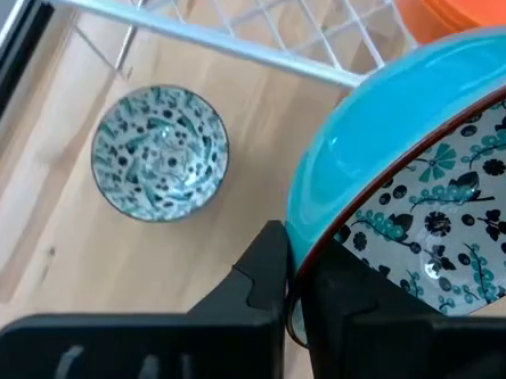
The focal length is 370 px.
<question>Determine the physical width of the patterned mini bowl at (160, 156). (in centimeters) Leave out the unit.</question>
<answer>12.0</answer>
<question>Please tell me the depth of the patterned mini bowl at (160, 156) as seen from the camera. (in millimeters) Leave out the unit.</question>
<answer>366</answer>
